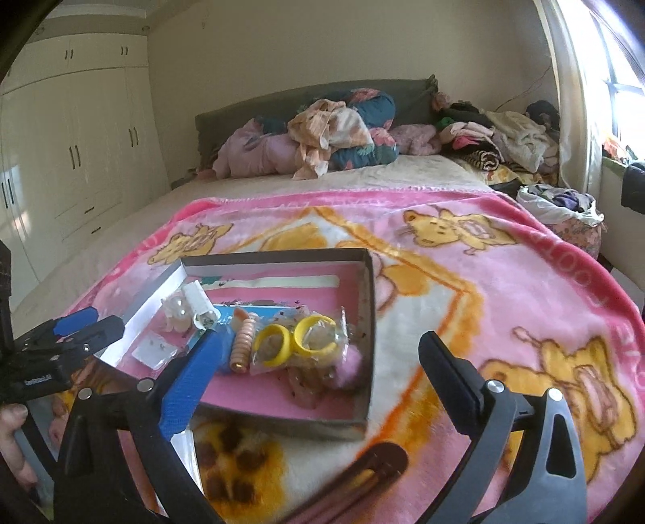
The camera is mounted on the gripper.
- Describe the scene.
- A bedroom is seen from a gripper held over a bed covered with a pink patterned blanket. An open box of small items, some in clear packets, sits on the blanket. Behind it are pillows, piles of clothes, white cupboards and a bright window.
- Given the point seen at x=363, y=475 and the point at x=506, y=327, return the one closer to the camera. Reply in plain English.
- I'd say the point seen at x=363, y=475.
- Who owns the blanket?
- The photo can't show who owns the blanket.
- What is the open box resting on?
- The open box is on the pink patterned blanket on the bed.
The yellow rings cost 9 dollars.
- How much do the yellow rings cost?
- 9 dollars
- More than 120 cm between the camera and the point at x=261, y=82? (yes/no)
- Yes
